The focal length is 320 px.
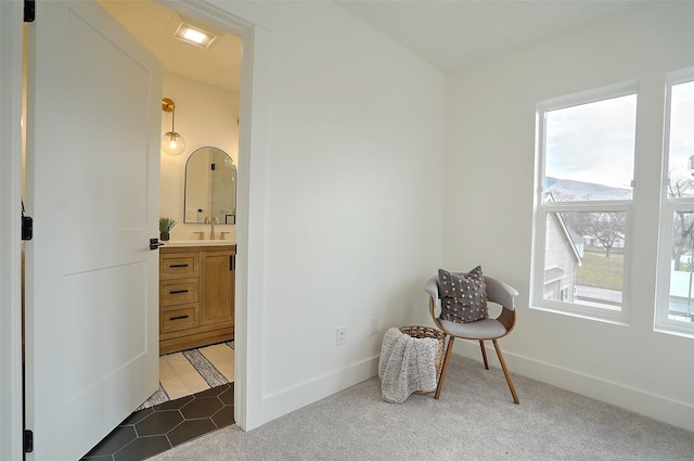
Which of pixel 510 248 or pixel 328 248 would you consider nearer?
pixel 328 248

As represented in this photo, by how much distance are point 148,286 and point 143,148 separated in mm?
810

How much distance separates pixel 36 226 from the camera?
1.23 metres

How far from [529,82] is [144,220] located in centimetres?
282

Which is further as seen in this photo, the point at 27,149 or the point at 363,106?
the point at 363,106

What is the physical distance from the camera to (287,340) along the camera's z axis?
1880 mm

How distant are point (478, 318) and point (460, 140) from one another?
152cm

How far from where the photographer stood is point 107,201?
1.60 metres

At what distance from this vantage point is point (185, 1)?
1465 millimetres

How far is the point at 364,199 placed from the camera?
2.27 metres

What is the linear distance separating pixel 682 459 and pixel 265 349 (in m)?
2.12

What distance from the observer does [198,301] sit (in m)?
2.82

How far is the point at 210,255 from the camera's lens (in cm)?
289

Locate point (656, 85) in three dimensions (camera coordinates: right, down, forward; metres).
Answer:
(1.85, -0.87, 1.94)

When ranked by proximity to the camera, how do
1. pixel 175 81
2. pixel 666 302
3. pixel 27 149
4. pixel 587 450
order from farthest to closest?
pixel 175 81 > pixel 666 302 > pixel 587 450 > pixel 27 149

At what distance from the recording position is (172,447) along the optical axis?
5.09ft

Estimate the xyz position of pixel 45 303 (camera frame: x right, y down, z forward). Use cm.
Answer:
(-119, 29, 127)

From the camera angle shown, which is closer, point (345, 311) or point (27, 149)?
point (27, 149)

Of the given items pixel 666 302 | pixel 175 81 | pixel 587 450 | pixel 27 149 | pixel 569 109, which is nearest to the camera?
pixel 27 149

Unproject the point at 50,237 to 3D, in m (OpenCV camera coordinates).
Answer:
(-1.18, 0.03, 1.29)

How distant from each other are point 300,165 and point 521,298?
6.37ft

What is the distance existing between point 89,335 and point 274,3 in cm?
190

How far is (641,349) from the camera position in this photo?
196cm
